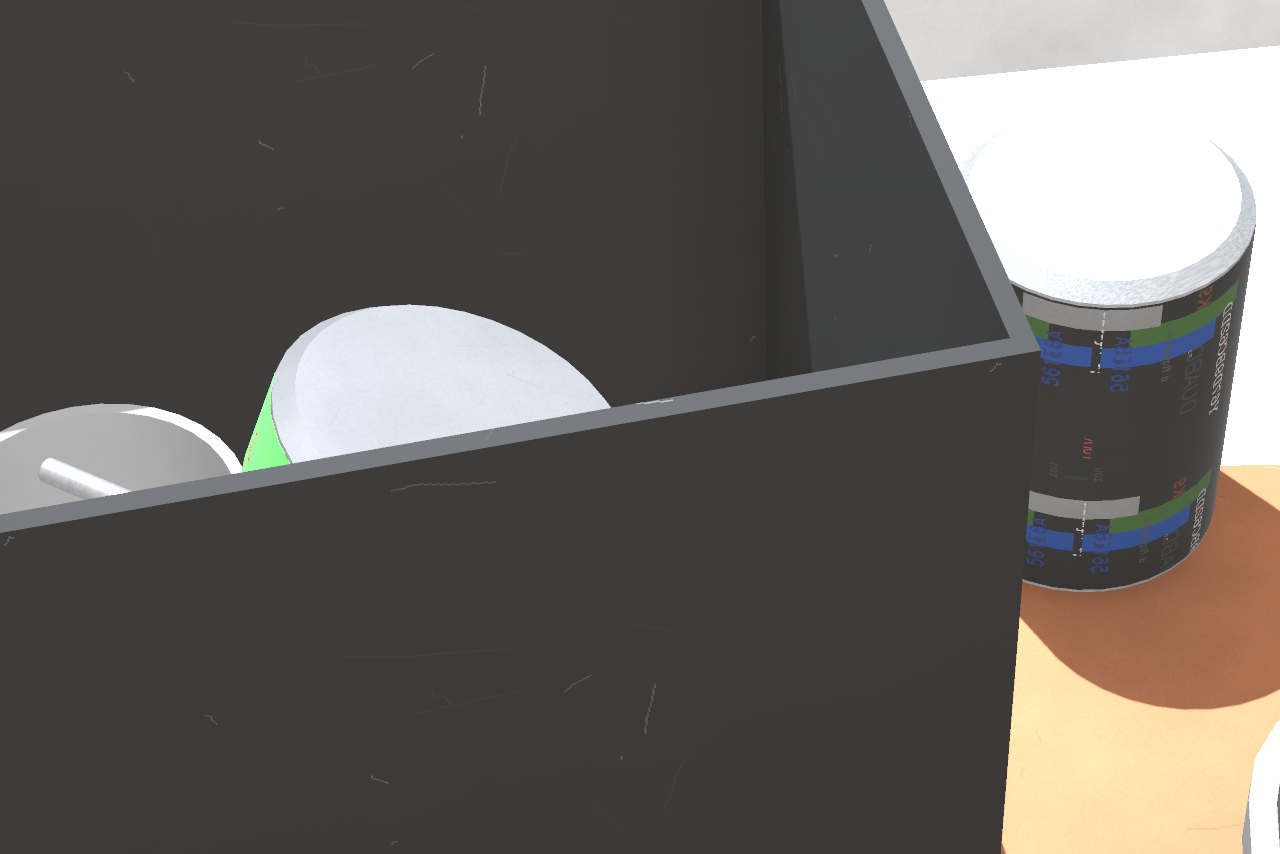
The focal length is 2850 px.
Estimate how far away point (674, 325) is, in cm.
74.8
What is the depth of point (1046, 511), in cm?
72.6
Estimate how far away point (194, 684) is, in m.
0.51
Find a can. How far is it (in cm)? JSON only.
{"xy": [1120, 330], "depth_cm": 67.8}
